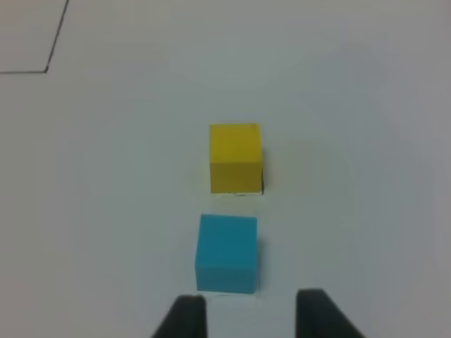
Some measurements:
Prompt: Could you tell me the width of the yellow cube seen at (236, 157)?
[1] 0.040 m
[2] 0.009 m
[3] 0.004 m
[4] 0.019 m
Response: 1

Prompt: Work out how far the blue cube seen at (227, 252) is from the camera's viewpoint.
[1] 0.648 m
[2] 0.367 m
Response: 2

